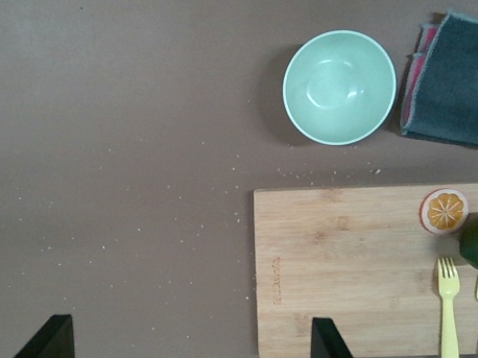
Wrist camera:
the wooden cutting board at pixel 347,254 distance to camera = 508mm
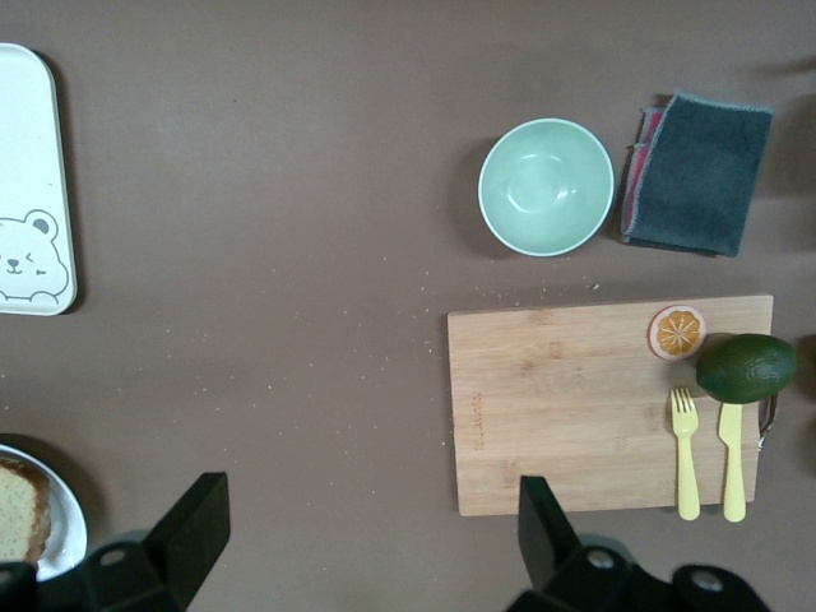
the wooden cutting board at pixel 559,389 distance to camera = 518mm
